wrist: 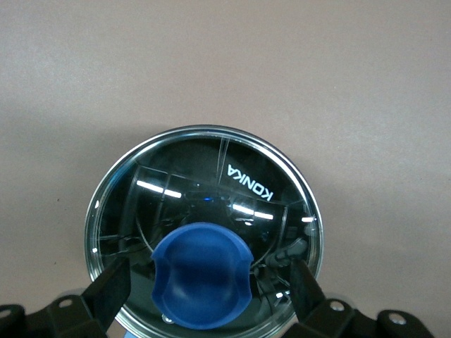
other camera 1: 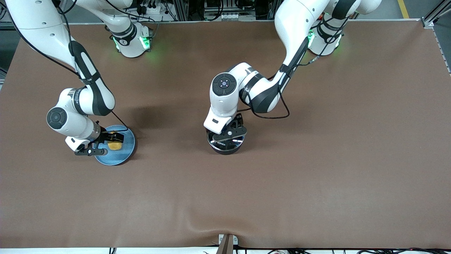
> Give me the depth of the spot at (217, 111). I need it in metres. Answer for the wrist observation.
about 0.269 meters
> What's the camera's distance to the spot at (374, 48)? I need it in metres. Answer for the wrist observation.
about 0.265 meters
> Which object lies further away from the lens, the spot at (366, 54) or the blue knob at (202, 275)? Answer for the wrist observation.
the spot at (366, 54)
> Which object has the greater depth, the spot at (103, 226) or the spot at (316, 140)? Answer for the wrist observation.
the spot at (316, 140)
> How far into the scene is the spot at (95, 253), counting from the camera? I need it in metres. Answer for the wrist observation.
about 0.200 meters
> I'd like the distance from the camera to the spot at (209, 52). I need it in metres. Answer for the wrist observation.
about 0.262 meters
